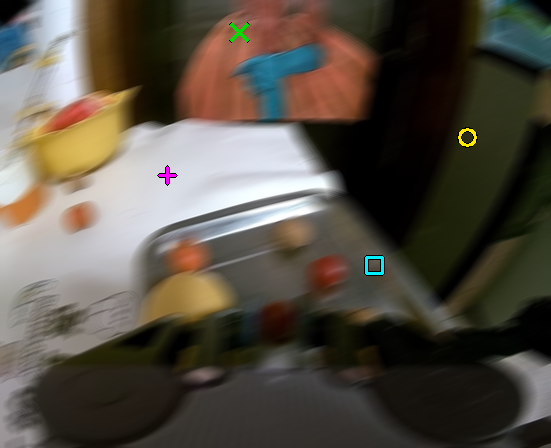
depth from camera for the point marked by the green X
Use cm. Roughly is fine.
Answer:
52 cm
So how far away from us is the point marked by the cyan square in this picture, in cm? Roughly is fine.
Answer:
21 cm
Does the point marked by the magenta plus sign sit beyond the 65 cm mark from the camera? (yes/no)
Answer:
No
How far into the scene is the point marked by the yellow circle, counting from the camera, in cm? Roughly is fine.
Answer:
50 cm
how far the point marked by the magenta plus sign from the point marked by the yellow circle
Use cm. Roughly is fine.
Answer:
70 cm
